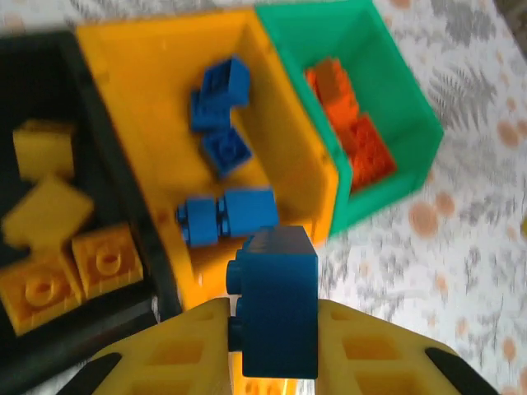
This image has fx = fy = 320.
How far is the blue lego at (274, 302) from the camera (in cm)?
8.2
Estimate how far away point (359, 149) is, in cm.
30.3
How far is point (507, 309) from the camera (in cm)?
35.0
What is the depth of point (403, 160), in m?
0.303
